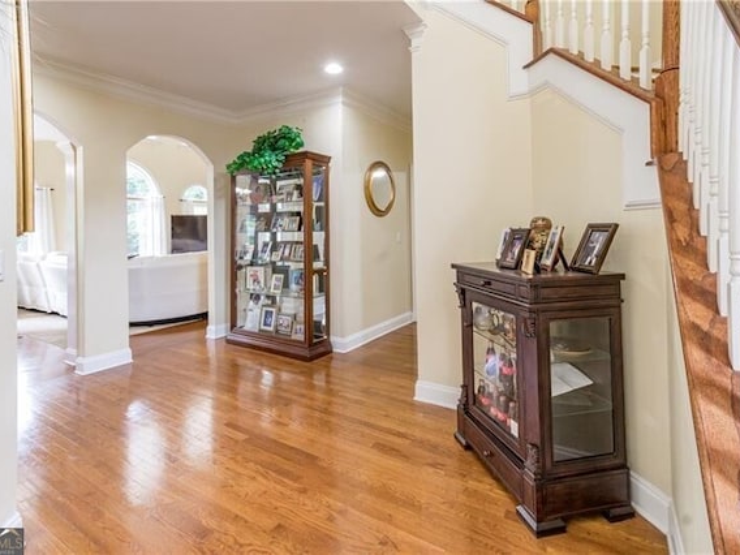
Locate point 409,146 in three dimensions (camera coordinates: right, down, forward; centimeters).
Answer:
(51, -170, 552)

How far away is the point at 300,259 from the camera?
4230 millimetres

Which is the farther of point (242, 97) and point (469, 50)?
point (242, 97)

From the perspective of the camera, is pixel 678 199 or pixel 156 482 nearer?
pixel 678 199

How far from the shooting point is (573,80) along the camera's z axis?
206 cm

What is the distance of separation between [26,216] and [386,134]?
3.92 metres

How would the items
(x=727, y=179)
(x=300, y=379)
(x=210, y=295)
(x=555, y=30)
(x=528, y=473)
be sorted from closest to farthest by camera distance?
(x=727, y=179)
(x=528, y=473)
(x=555, y=30)
(x=300, y=379)
(x=210, y=295)

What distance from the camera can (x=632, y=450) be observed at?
71.4 inches

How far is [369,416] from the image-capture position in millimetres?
2706

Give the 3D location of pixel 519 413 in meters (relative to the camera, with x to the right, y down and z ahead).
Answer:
(0.62, 0.57, 1.79)

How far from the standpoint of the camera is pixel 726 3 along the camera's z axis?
799 millimetres

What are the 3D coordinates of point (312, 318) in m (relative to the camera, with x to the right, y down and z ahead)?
(-0.57, 0.40, 4.12)

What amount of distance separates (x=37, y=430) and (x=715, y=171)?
134 inches

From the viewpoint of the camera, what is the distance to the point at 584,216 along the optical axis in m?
2.04

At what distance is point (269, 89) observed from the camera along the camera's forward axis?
13.3 feet

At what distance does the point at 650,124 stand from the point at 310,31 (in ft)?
7.41

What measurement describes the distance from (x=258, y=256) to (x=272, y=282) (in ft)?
1.10

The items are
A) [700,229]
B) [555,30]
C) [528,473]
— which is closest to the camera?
[700,229]

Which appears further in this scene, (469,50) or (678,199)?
(469,50)

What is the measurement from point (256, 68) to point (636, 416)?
11.7 ft

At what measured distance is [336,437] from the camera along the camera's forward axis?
242 cm

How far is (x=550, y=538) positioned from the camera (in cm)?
162

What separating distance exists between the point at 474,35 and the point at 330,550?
2.79 metres
